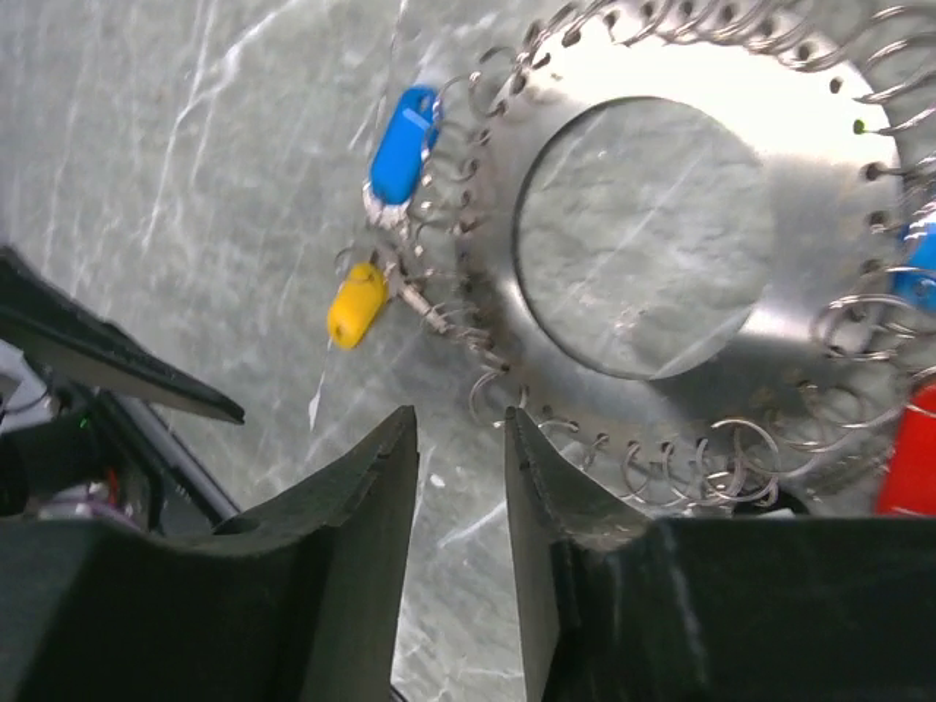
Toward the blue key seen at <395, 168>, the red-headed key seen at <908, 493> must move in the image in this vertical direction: up.
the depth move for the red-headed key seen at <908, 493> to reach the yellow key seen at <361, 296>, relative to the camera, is farther
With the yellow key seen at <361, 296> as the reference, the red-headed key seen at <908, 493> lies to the right in the picture.
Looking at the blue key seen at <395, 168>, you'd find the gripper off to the right in this shot.
